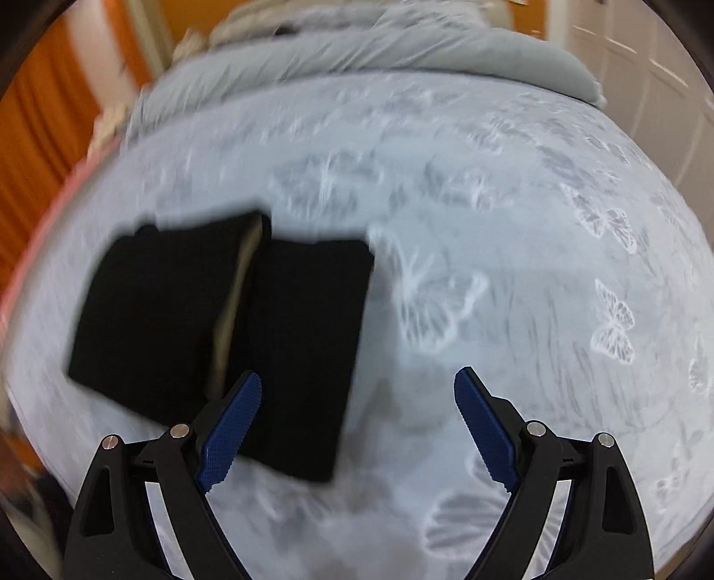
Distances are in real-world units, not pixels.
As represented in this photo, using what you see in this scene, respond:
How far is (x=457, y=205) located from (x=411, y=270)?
0.308 feet

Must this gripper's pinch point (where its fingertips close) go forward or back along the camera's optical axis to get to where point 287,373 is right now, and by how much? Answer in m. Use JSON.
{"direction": "forward", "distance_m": 0.036}

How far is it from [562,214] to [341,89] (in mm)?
538

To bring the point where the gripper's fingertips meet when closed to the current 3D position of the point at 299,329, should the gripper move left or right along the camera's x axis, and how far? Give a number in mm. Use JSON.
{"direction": "left", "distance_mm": 40}

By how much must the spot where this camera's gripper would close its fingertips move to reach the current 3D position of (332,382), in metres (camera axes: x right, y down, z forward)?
(-0.017, 0.013, 0.034)

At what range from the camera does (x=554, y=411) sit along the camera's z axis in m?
0.147

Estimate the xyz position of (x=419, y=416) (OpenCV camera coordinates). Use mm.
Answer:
(39, 74, 163)

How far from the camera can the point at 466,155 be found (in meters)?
0.296

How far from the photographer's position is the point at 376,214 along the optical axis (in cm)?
25.6

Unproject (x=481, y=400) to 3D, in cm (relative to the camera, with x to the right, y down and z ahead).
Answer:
(4.4, 3.6, 8.8)

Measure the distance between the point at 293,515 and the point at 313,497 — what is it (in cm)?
2.0

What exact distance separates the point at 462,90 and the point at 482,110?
0.129 metres

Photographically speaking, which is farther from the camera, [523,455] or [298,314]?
[298,314]

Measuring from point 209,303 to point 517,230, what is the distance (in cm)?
26.8

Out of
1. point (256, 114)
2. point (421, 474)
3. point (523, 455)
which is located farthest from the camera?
point (256, 114)

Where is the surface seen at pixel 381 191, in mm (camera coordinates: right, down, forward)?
(24, -114, 274)

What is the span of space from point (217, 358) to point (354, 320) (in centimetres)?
9.6

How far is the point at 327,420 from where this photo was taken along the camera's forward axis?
155 mm

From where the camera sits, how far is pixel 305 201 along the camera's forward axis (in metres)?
0.282

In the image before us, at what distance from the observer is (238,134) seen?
1.423ft

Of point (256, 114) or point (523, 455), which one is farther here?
point (256, 114)

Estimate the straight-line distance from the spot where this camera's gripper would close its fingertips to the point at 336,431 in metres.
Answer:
0.052

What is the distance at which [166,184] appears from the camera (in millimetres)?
389

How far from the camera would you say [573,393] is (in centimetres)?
14.9

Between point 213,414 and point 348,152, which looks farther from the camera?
point 348,152

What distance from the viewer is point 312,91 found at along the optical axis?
0.516 metres

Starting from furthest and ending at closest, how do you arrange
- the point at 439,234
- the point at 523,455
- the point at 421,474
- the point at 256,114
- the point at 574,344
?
the point at 256,114 → the point at 439,234 → the point at 574,344 → the point at 421,474 → the point at 523,455
